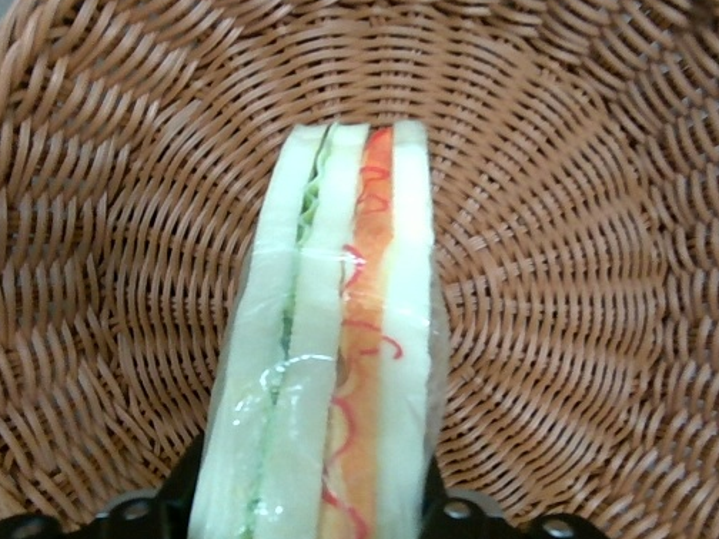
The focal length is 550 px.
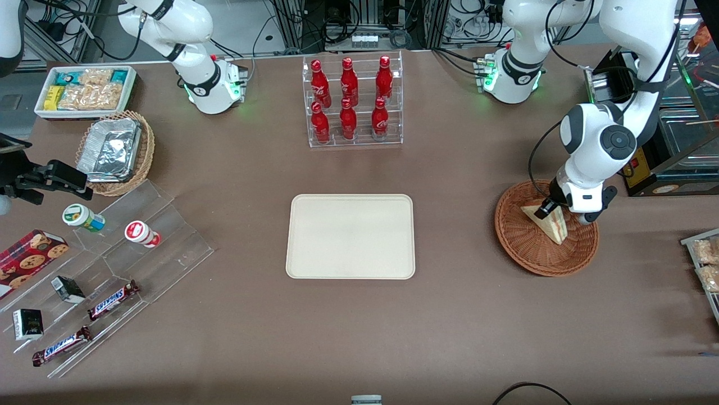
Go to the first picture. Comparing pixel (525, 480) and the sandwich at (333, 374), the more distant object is pixel (525, 480).
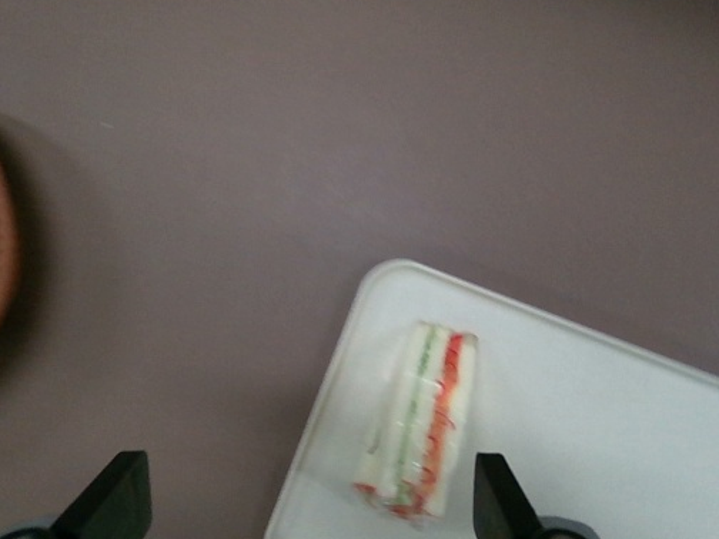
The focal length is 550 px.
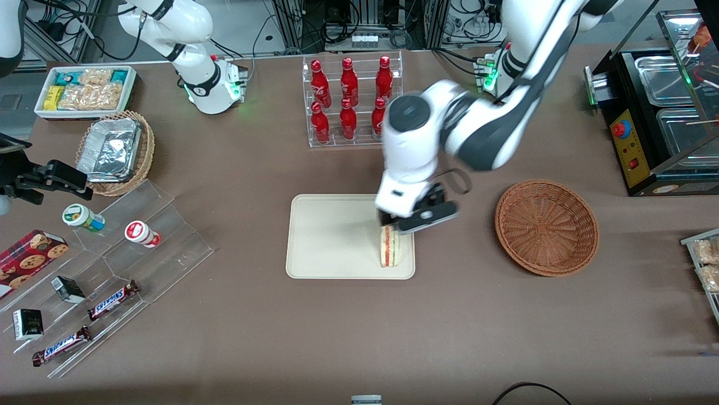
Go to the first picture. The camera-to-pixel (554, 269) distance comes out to 206mm.
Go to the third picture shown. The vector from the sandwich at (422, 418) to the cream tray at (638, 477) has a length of 187mm.
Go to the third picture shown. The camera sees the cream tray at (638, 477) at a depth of 414mm.
